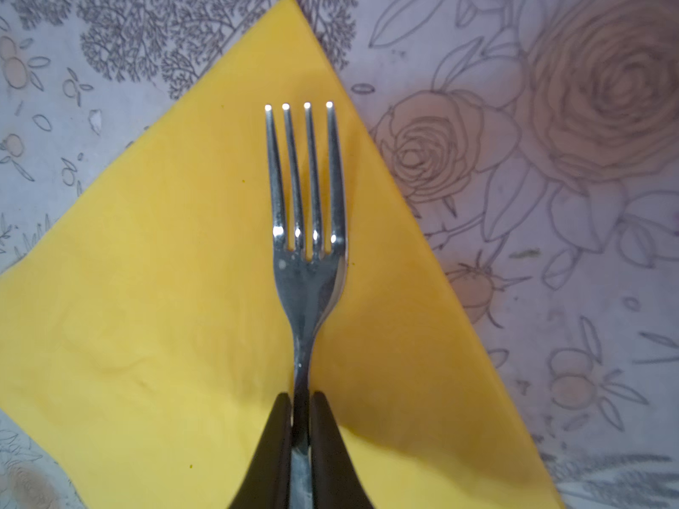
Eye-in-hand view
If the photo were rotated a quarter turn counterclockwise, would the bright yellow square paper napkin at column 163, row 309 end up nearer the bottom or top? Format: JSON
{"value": "bottom"}

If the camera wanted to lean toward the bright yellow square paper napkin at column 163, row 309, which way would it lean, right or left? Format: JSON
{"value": "left"}

